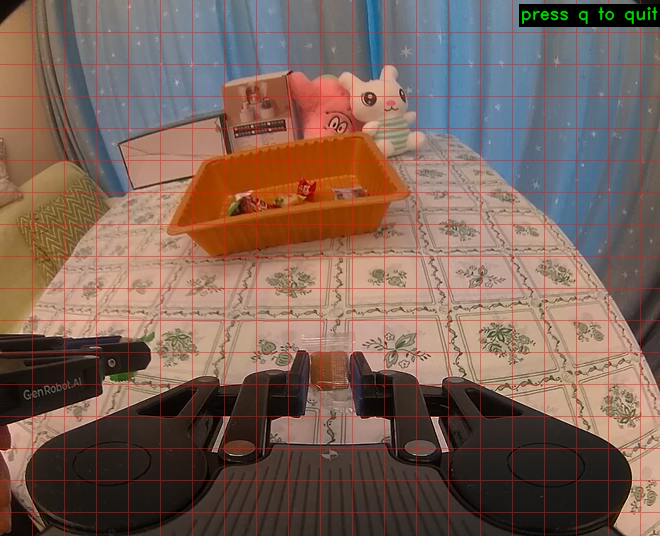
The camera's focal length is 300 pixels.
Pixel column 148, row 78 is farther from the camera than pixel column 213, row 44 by 10.3 centimetres.
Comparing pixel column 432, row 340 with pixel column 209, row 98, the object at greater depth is pixel column 209, row 98.
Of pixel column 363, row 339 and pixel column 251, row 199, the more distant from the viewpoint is pixel column 251, row 199.
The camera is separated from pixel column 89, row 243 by 44.7 centimetres.
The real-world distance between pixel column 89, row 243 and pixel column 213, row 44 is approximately 70.8 centimetres.
